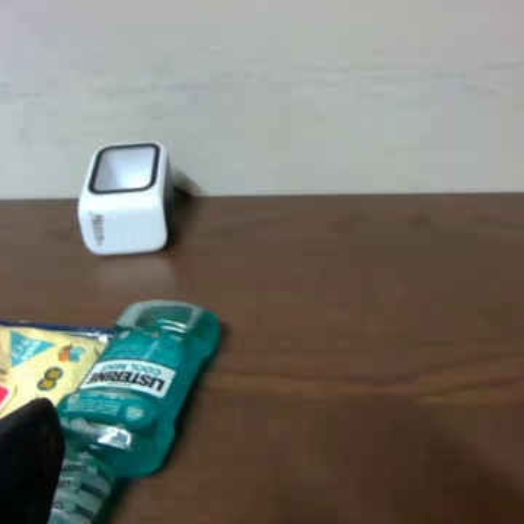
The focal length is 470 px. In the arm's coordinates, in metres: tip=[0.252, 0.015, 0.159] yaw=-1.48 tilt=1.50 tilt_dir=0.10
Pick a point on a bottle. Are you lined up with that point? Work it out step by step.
Bottle: at (118, 415)
Where the gripper would land if lowered vertically: below the image
Gap right in the image: about -0.100 m
Gap up in the image: about 0.122 m
Image right, in the arm's axes = (cos(yaw), sin(yaw)) = (cos(-1.48), sin(-1.48)) = (0.091, -0.996)
Image up, in the arm's axes = (-sin(yaw), cos(yaw)) = (0.996, 0.091)
Move = gap right * image right + gap up * image up = -0.100 * (0.091, -0.996) + 0.122 * (0.996, 0.091) = (0.112, 0.111) m
Goal = tip + move = (0.252, 0.015) + (0.112, 0.111) = (0.364, 0.126) m
Length of the move = sqrt(0.112^2 + 0.111^2) = 0.158 m
Lined up (within 0.02 m)? 0.158 >= 0.02, so no
